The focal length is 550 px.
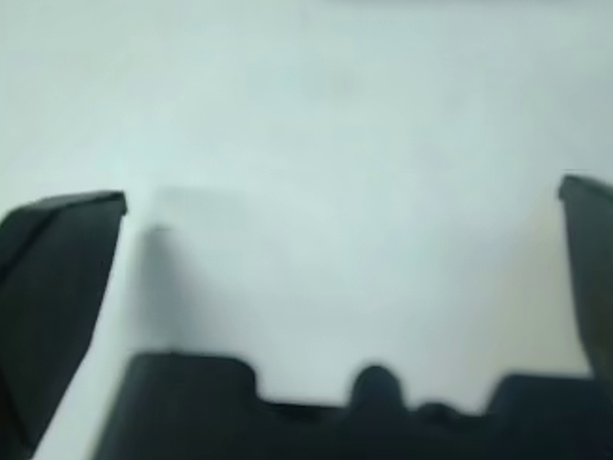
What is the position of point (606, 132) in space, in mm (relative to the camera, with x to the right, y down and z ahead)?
(71, -23, 129)

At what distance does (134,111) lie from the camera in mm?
145

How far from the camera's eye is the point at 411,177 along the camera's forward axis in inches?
5.24

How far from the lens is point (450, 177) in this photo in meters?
0.132

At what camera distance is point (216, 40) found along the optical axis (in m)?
0.147

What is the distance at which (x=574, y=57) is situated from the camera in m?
0.134

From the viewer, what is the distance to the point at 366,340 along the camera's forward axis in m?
0.127

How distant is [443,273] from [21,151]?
0.363ft

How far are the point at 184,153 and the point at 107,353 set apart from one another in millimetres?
52

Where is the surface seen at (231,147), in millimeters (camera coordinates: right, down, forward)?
(-19, -20, 140)

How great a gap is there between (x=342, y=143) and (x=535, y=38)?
54 millimetres

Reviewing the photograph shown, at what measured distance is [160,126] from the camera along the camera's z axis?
144 mm

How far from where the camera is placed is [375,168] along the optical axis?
13.5cm

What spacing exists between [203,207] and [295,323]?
37 millimetres

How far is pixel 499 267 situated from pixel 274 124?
0.212ft

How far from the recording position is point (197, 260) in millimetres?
135

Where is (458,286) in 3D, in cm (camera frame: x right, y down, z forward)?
(3.5, 1.3, 12.6)
